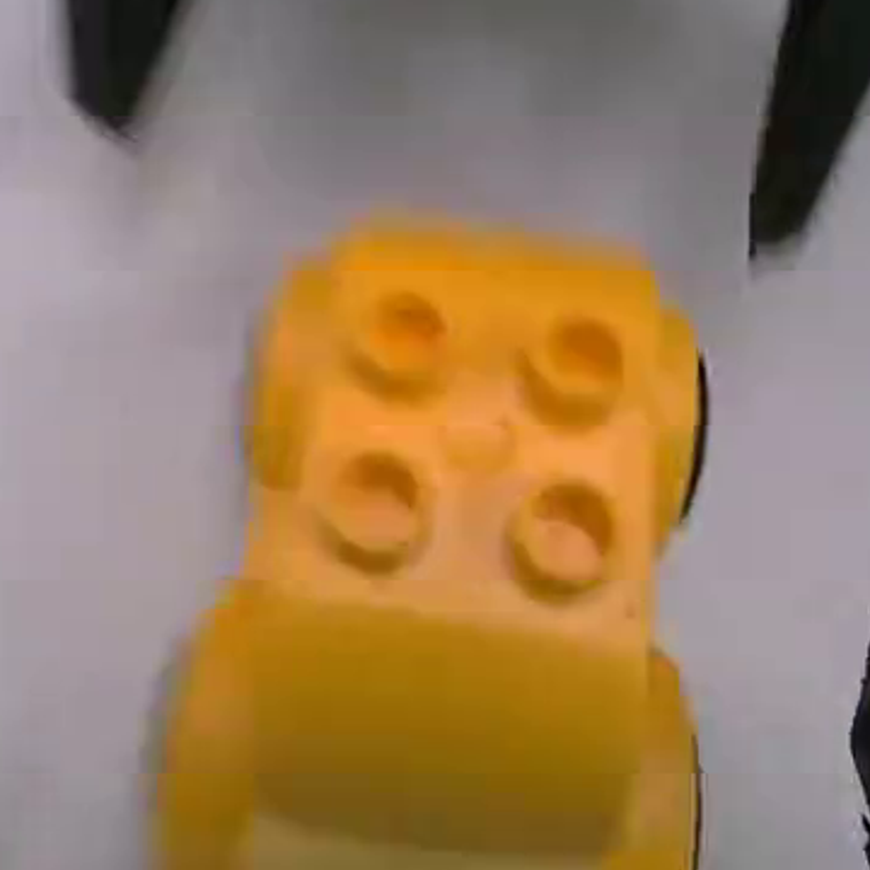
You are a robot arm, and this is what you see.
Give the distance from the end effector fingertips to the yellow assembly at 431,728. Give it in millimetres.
7 millimetres
